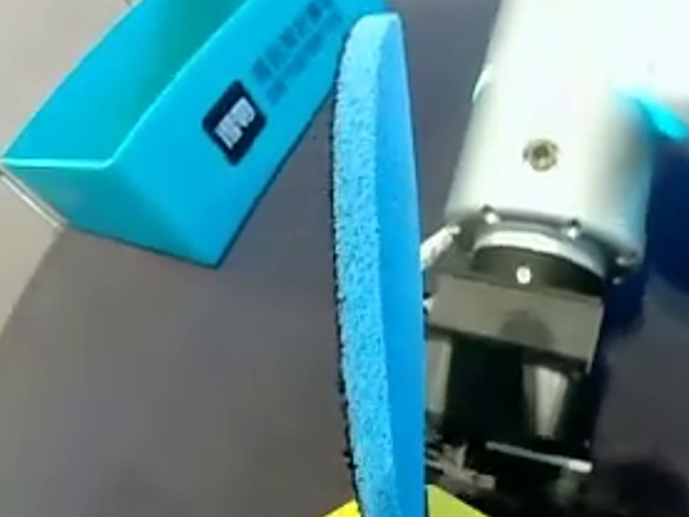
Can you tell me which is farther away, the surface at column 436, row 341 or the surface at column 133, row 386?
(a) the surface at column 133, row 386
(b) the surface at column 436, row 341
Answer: a
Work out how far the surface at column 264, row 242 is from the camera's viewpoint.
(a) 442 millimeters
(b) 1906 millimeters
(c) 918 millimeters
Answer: a
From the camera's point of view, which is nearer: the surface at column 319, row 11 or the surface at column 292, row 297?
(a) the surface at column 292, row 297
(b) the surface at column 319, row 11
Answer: a
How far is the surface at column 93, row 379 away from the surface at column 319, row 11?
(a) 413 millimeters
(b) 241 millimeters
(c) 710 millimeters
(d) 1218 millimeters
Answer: a
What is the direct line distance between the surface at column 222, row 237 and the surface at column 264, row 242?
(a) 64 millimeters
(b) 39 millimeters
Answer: b
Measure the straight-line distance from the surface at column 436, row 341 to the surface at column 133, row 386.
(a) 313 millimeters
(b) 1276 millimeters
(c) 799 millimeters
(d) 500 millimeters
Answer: a
